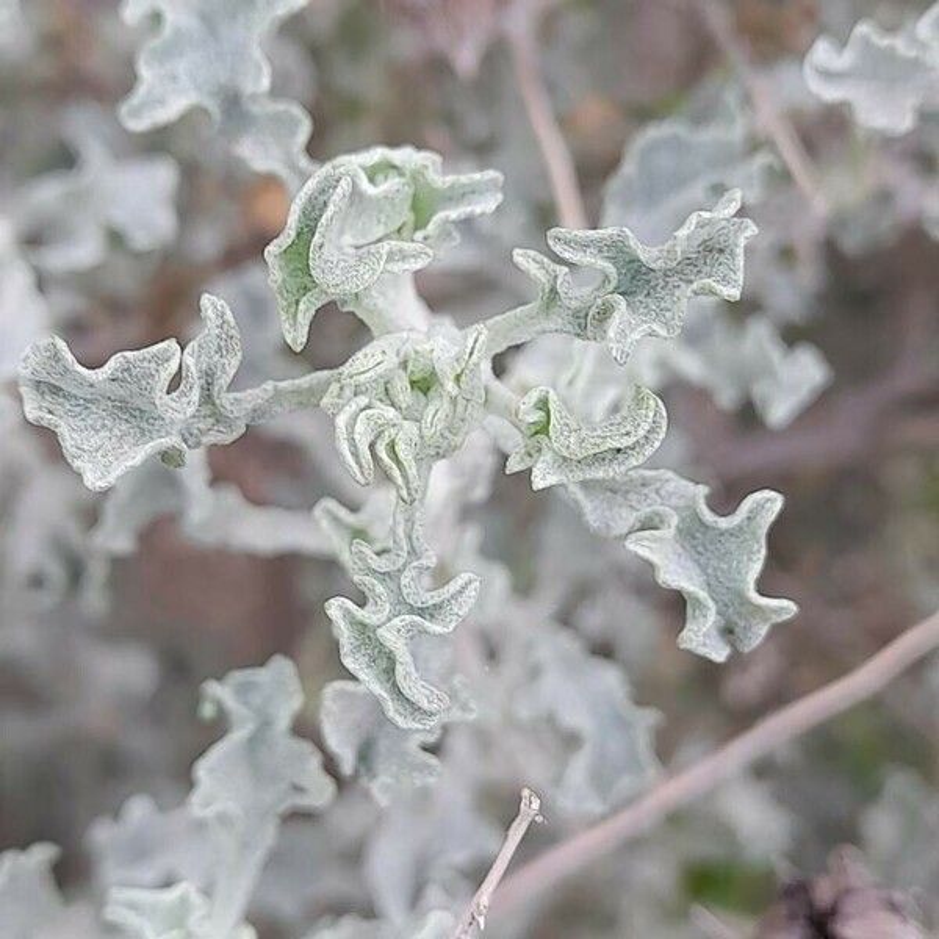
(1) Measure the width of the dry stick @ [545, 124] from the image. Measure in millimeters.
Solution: 3 millimeters.
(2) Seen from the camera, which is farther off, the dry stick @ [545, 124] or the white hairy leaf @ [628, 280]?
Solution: The dry stick.
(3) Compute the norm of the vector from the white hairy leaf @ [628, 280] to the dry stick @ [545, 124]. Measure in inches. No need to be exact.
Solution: 3 inches.
